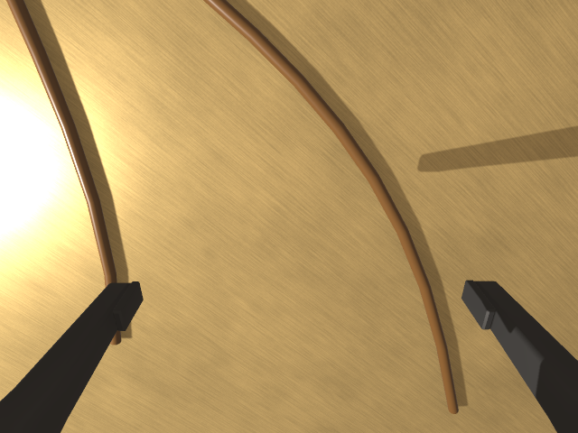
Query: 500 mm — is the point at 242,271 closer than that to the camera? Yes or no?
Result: yes
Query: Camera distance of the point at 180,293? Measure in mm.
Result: 199
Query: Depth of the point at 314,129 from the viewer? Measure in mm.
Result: 164
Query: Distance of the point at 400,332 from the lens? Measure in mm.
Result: 206
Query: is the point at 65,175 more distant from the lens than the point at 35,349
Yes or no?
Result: no
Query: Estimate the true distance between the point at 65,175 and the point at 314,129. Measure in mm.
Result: 122
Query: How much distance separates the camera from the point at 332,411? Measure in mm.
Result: 231
